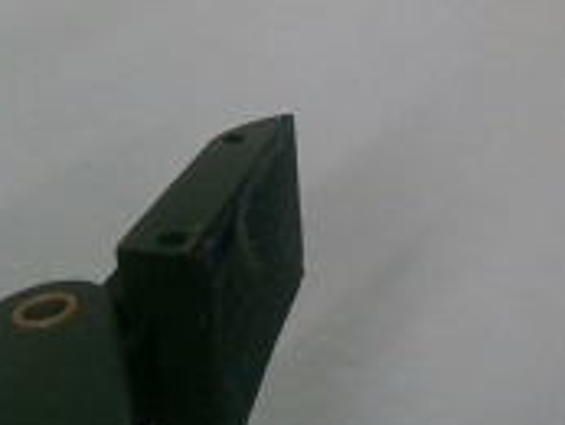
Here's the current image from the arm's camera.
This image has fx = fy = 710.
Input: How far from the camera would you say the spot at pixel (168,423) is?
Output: It's about 8.2 cm away.
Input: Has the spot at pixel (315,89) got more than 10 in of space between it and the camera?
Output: no
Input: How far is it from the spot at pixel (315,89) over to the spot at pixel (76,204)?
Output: Around 6.1 cm, point to point.
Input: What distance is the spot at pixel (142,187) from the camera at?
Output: About 16.6 cm.
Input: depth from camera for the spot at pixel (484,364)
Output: Roughly 15.7 cm from the viewpoint.
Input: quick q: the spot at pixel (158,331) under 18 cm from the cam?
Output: yes
